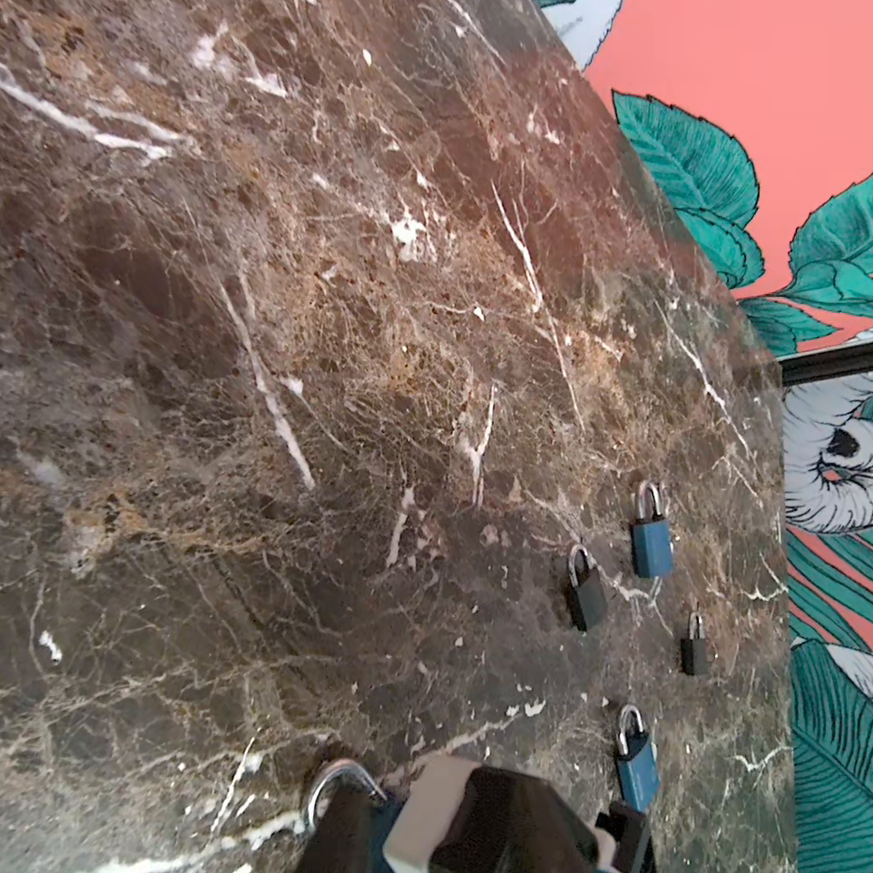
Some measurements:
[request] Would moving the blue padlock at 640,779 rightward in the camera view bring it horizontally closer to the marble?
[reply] no
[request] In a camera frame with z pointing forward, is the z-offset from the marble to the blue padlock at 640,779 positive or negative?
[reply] positive
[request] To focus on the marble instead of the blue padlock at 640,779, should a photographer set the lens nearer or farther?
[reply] nearer
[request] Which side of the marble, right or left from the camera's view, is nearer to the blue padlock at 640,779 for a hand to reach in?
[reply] right
